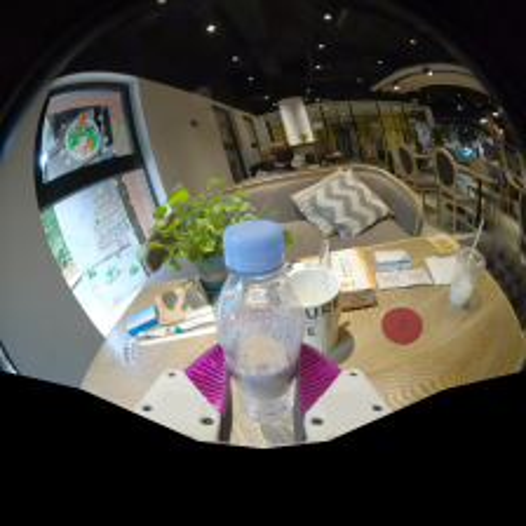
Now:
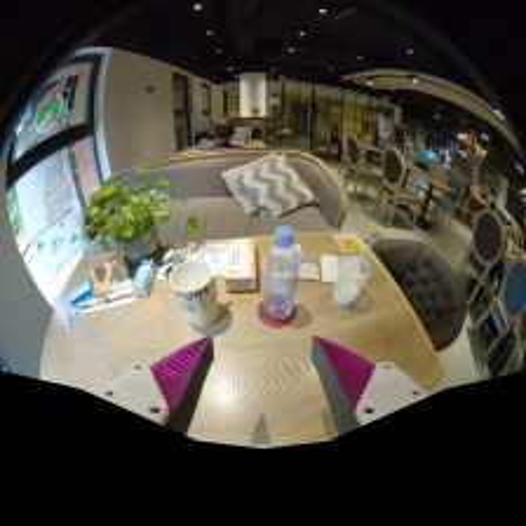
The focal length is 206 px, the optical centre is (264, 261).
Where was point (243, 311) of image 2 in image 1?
[364, 330]
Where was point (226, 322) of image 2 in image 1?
[347, 347]
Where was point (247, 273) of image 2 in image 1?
[365, 284]
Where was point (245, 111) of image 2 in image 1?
[293, 139]
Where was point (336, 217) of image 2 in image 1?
[415, 226]
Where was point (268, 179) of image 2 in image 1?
[342, 196]
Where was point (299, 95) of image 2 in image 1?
[338, 115]
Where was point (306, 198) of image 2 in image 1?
[381, 211]
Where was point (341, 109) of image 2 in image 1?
[380, 122]
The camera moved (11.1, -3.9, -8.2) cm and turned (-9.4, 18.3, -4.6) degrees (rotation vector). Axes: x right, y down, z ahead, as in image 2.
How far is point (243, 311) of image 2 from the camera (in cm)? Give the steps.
Same point in image 1: (364, 330)
Lens distortion: too large to triangulate
Depth ~ 47.2 cm
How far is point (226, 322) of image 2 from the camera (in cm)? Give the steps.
Same point in image 1: (347, 347)
Lens distortion: too large to triangulate
Depth ~ 44.6 cm
